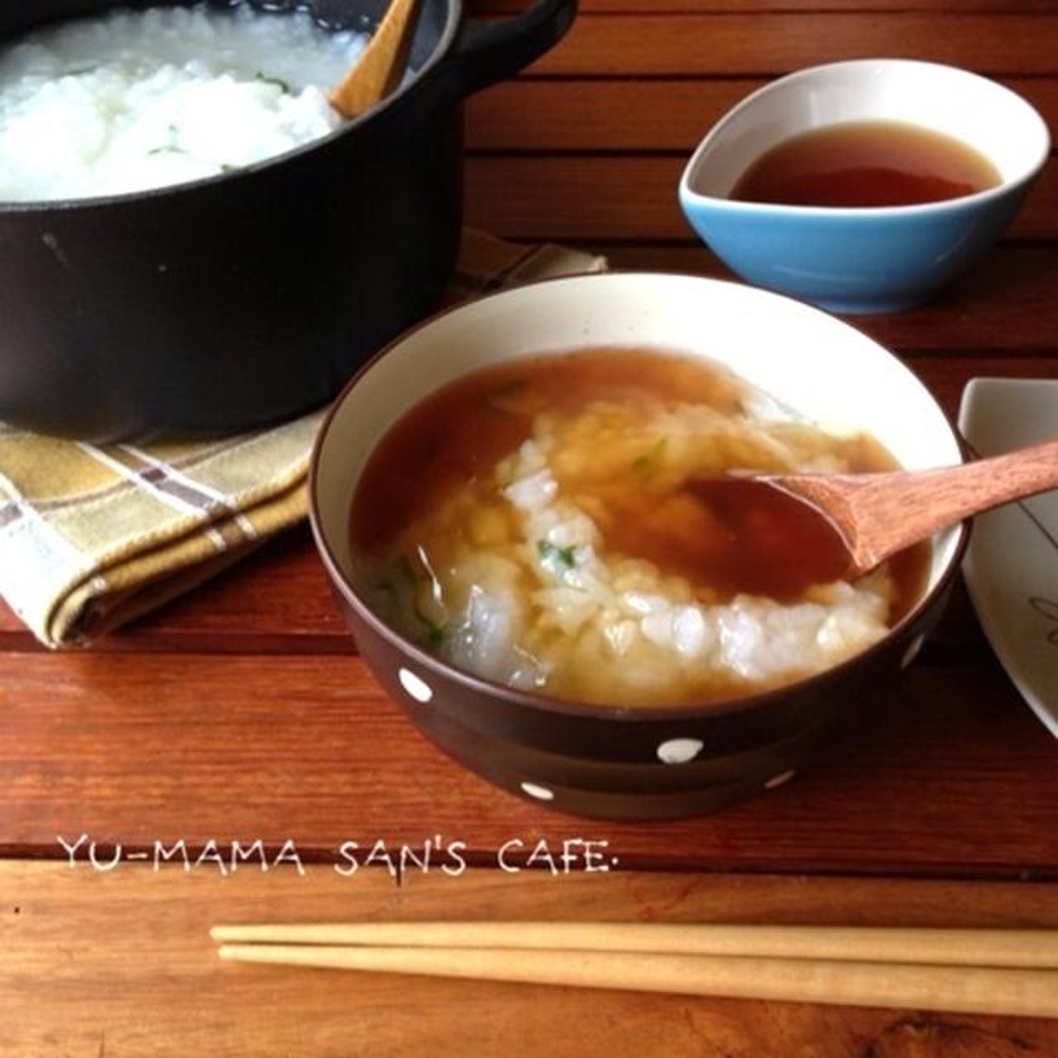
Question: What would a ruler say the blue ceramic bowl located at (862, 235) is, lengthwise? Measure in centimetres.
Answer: 9.0 cm

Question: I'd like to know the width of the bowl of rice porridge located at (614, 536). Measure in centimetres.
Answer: 12.7 cm

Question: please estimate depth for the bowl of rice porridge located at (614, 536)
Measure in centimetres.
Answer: 42.7 cm

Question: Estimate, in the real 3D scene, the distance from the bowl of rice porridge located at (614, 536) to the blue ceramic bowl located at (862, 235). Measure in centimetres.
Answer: 12.9 cm

